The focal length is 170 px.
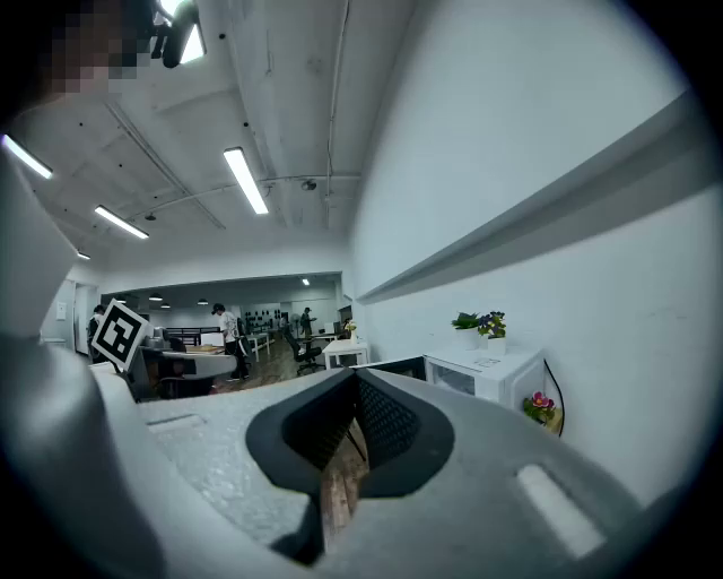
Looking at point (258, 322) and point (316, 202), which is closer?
point (316, 202)

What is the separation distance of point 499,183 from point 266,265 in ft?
12.406

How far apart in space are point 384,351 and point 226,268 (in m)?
3.637

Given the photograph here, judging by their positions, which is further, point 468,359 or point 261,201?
point 261,201

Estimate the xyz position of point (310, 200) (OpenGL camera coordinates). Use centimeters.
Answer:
(-84.4, 147.7, -268.0)

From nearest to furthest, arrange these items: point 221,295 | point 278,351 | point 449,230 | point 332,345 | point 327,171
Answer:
point 449,230 → point 327,171 → point 332,345 → point 221,295 → point 278,351

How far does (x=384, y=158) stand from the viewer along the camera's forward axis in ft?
4.258

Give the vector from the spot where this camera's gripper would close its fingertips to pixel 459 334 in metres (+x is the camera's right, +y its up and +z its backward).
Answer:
(0.447, -0.155, -0.572)

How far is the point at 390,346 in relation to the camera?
6.918 ft

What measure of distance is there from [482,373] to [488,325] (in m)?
0.195

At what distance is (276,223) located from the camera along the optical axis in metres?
3.340

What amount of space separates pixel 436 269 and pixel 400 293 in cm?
62.8

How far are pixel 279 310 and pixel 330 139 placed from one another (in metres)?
4.518

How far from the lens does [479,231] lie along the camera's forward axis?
59.4cm

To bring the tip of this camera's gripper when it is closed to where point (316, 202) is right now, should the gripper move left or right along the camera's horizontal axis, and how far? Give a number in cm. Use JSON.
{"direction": "left", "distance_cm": 73.8}

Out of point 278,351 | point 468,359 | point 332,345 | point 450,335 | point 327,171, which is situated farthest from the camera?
point 278,351

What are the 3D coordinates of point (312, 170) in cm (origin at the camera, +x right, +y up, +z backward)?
(-63.0, 156.4, -198.4)

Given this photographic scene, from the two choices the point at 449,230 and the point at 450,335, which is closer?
the point at 449,230

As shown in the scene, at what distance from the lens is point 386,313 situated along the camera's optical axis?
211.3cm

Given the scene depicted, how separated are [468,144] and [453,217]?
32.3cm

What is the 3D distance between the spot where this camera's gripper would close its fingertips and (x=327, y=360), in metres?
2.307

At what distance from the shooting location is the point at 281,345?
17.033 ft

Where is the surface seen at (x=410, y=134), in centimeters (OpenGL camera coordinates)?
(33.0, 99.2, -86.3)

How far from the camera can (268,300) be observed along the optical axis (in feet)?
14.989

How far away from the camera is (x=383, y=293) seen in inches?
85.31

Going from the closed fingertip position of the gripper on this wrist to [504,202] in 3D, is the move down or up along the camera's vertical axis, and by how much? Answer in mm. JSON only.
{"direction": "up", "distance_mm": 330}

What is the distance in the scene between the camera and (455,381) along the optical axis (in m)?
0.748
